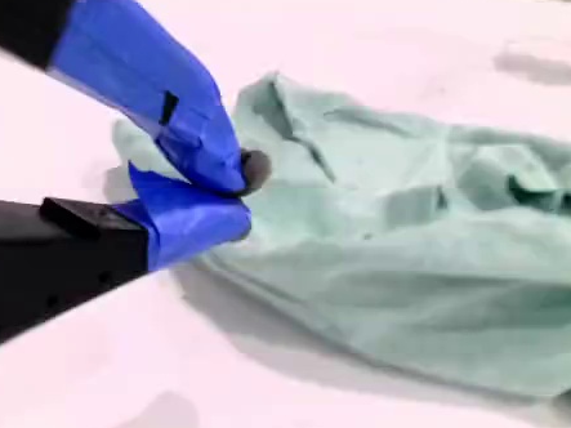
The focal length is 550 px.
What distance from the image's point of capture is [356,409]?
0.14 m

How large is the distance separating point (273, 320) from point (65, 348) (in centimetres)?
5.6

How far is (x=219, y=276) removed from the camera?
17.2 centimetres

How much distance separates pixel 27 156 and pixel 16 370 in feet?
0.38

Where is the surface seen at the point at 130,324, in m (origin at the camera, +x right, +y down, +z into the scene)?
(-0.044, 0.034, 0.159)

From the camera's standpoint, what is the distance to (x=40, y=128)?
0.25 meters

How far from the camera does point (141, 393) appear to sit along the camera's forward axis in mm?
140

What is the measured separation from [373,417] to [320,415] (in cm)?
1.3

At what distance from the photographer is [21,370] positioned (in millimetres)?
146

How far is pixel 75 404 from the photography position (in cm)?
13.8

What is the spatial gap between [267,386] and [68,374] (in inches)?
2.00

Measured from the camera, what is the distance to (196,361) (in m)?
0.15

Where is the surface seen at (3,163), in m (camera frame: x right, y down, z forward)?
(-0.112, -0.022, 0.229)

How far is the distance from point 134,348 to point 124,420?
2.2cm

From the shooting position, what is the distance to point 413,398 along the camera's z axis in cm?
13.7

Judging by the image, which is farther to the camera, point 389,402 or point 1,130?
point 1,130

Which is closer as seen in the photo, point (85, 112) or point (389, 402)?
point (389, 402)

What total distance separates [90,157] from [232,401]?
137mm

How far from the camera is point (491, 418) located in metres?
0.13

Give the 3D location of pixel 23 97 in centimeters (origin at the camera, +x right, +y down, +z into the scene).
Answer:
(-12.6, -6.2, 27.6)

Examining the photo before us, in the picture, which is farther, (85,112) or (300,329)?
(85,112)
